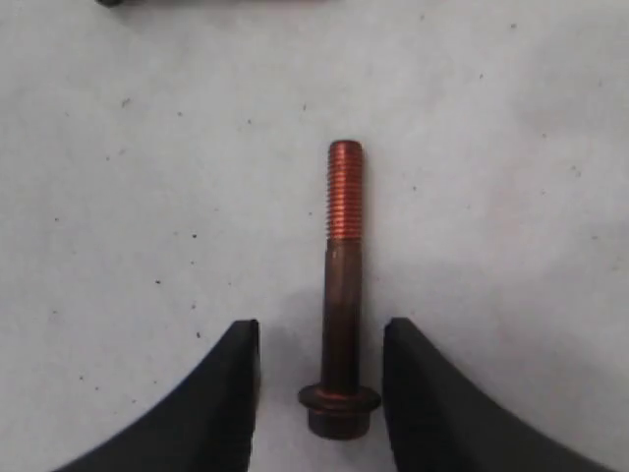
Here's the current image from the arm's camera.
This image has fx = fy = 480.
Depth reading at the copper bolt seen at (343, 276)? Answer: 4.5 inches.
What's the distance between the point at (53, 183) and the copper bolt seen at (343, 276)? Answer: 3.5 inches.
Guess how far the point at (332, 257) is from the lens. Answer: 4.5 inches.
Tell me how far it is between the point at (379, 295) and the point at (403, 139). Answer: 1.6 inches.
Camera-to-point at (243, 139) range? Answer: 5.1 inches.
From the camera, how far is the point at (53, 183)? Answer: 5.6 inches.
Report the depth value at the point at (403, 139). Answer: 4.7 inches.
